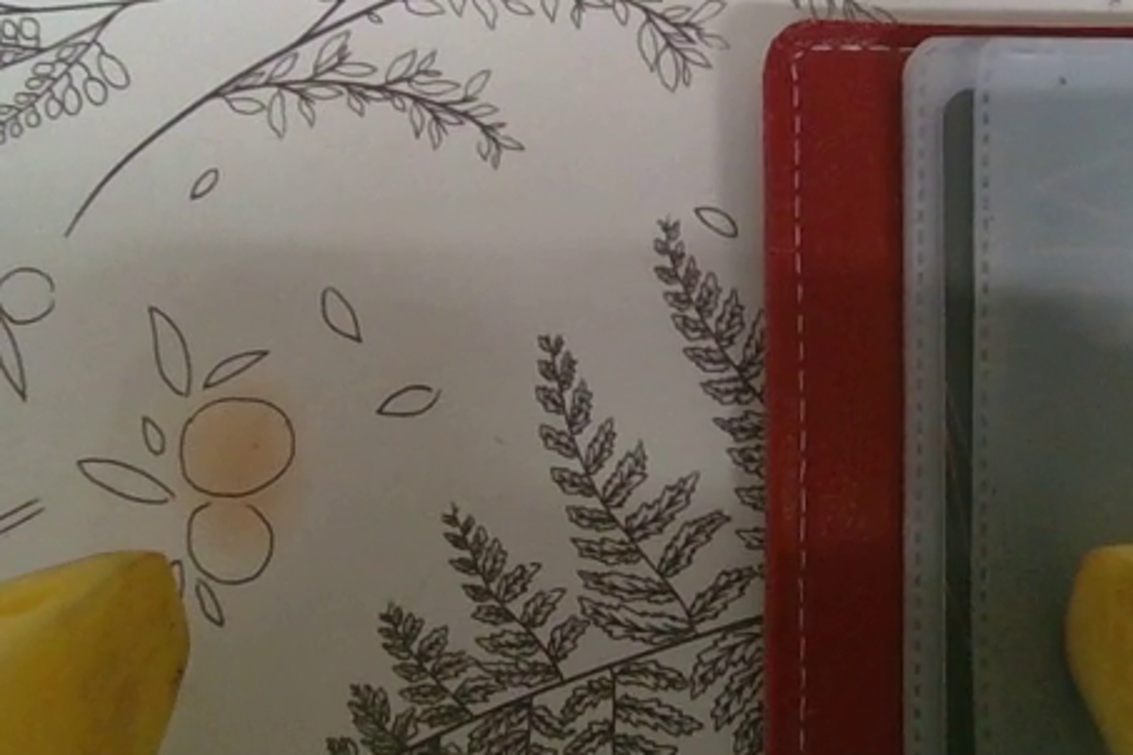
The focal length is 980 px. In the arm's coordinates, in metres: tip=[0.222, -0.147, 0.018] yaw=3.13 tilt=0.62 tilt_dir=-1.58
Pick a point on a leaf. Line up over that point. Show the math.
Leaf: at (116, 476)
Spot straight below the gripper: (662, 573)
Gap right in the image ≈ -0.060 m
Gap up in the image ≈ 0.010 m
Image right, in the arm's axes = (cos(yaw), sin(yaw)) = (cos(3.13), sin(3.13)) = (-1.000, 0.012)
Image up, in the arm's axes = (-sin(yaw), cos(yaw)) = (-0.012, -1.000)
Move = gap right × image right + gap up × image up = -0.060 × (-1.000, 0.012) + 0.010 × (-0.012, -1.000) = (0.060, -0.011) m
Goal = tip + move = (0.222, -0.147) + (0.060, -0.011) = (0.282, -0.158) m
Distance to move = √(0.060² + (-0.011)²) = 0.061 m
Lined up to begin with (within 0.02 m)? 0.061 ≥ 0.02, so no
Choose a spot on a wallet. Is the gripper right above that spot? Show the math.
Wallet: at (1104, 276)
Spot straight below the gripper: (662, 573)
Gap right in the image ≈ 0.045 m
Gap up in the image ≈ 0.030 m
Image right, in the arm's axes = (cos(yaw), sin(yaw)) = (cos(3.13), sin(3.13)) = (-1.000, 0.012)
Image up, in the arm's axes = (-sin(yaw), cos(yaw)) = (-0.012, -1.000)
Move = gap right × image right + gap up × image up = 0.045 × (-1.000, 0.012) + 0.030 × (-0.012, -1.000) = (-0.045, -0.029) m
Goal = tip + move = (0.222, -0.147) + (-0.045, -0.029) = (0.177, -0.176) m
Distance to move = √((-0.045)² + (-0.029)²) = 0.054 m
Lined up (within 0.02 m)? 0.054 ≥ 0.02, so no
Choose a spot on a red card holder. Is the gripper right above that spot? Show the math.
Red card holder: at (831, 81)
Spot straight below the gripper: (662, 573)
Gap right in the image ≈ 0.018 m
Gap up in the image ≈ 0.051 m
Image right, in the arm's axes = (cos(yaw), sin(yaw)) = (cos(3.13), sin(3.13)) = (-1.000, 0.012)
Image up, in the arm's axes = (-sin(yaw), cos(yaw)) = (-0.012, -1.000)
Move = gap right × image right + gap up × image up = 0.018 × (-1.000, 0.012) + 0.051 × (-0.012, -1.000) = (-0.019, -0.051) m
Goal = tip + move = (0.222, -0.147) + (-0.019, -0.051) = (0.203, -0.198) m
Distance to move = √((-0.019)² + (-0.051)²) = 0.054 m
Lined up (within 0.02 m)? 0.054 ≥ 0.02, so no
